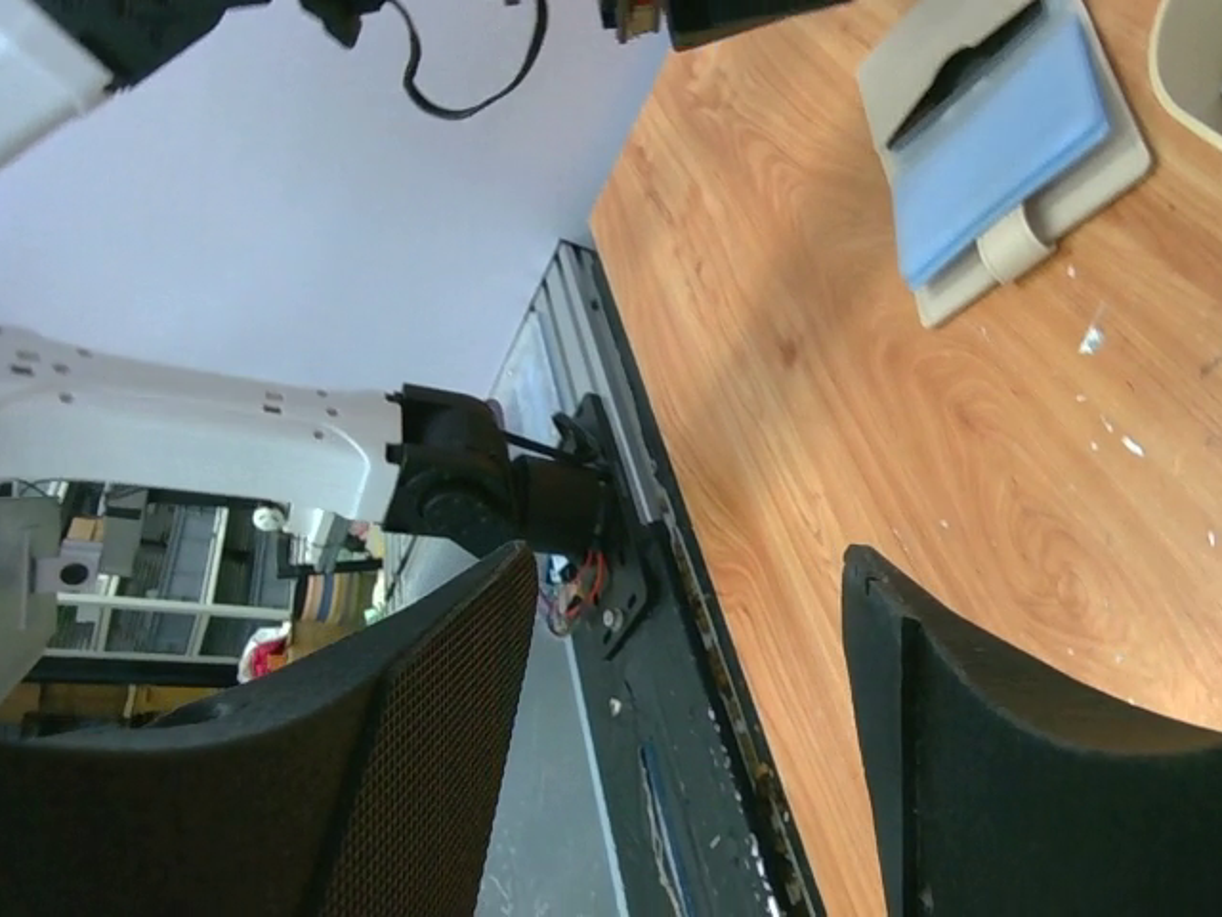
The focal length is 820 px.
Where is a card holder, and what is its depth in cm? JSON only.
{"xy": [1007, 142], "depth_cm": 30.6}
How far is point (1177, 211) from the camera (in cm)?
26.1
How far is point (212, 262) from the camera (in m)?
0.682
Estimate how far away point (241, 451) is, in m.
0.420
